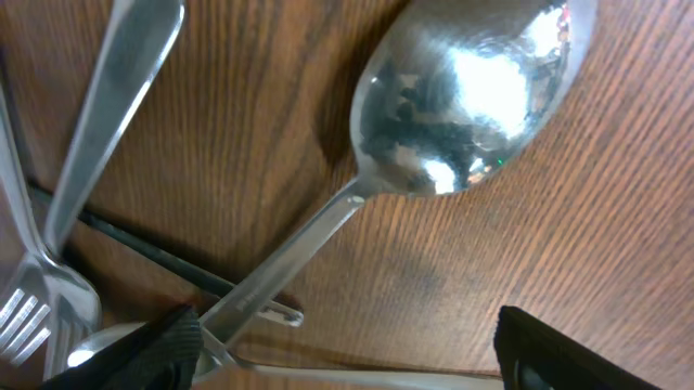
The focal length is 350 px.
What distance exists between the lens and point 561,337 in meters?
0.073

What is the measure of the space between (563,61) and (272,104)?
7.5cm

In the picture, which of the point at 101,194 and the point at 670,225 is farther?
the point at 101,194

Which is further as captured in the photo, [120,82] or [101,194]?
[101,194]

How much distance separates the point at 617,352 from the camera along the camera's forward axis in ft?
0.404

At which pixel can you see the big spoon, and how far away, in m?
[461,92], 0.080 m

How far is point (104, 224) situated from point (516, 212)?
15.1 cm

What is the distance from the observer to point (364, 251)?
12.2cm

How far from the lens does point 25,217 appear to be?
0.468 feet

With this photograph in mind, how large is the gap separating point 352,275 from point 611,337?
0.092 meters

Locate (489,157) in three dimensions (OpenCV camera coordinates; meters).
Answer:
(0.036, -0.009, 0.086)

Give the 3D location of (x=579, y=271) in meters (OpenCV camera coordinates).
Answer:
(0.075, 0.025, 0.111)

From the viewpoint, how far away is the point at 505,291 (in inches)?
4.70

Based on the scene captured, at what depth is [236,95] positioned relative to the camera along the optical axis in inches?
4.10

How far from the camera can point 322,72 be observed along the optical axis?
0.316 ft

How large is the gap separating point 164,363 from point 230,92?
7.3 centimetres

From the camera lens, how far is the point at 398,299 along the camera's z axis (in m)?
0.130

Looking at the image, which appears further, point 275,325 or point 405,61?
point 275,325
